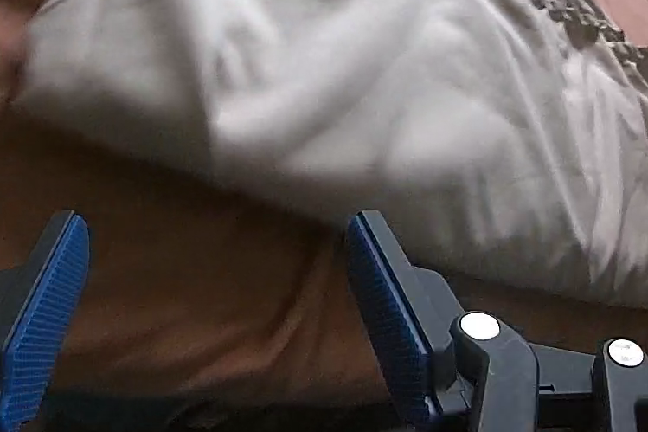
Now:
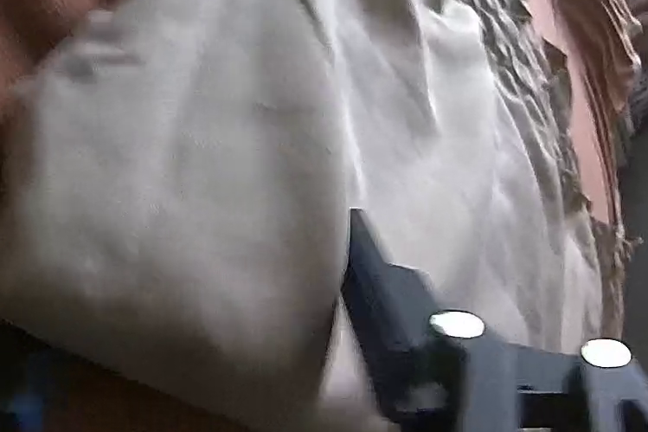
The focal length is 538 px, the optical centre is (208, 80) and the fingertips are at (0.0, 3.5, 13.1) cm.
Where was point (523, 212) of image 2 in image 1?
[482, 39]
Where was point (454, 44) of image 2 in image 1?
out of view
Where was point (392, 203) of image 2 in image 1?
[299, 43]
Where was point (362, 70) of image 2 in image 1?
out of view
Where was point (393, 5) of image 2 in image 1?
out of view
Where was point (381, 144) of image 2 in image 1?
[289, 12]
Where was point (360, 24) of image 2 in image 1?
out of view
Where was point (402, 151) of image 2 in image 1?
[312, 12]
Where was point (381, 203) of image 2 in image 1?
[289, 46]
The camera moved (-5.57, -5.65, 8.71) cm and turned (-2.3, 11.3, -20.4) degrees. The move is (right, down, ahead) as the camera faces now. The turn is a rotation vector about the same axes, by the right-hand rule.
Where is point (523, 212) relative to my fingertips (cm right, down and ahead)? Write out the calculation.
Same point in image 1: (482, 39)
Lens distortion: too large to triangulate
Estimated depth ≈ 24.1 cm
Right of the camera ≈ 16.6 cm
Down from the camera ≈ 6.9 cm
From the fingertips = (right, down, depth) - fingertips = (16.6, 6.9, 24.1) - (0.0, 3.5, 13.1) = (16.6, 3.4, 11.0) cm
Between the fingers? no
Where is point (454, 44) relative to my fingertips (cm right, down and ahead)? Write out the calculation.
Same point in image 1: out of view, so can't triangulate
Estimated depth ≈ 24.3 cm
Right of the camera ≈ 12.0 cm
Down from the camera ≈ -1.8 cm
From the fingertips = (right, down, depth) - fingertips = (12.0, -1.8, 24.3) - (0.0, 3.5, 13.1) = (12.0, -5.3, 11.2) cm
Between the fingers? no
